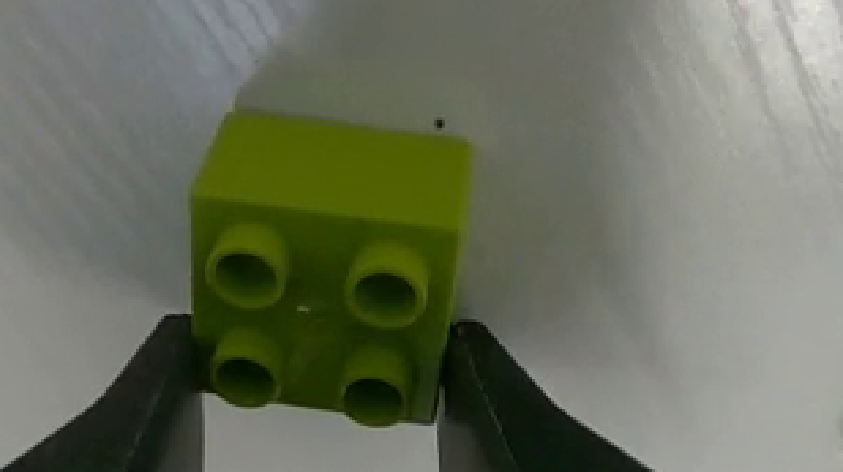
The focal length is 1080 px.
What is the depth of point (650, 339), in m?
0.145
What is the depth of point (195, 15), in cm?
13.1
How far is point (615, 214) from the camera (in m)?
0.136
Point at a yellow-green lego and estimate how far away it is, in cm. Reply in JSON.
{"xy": [328, 225], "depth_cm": 12.3}
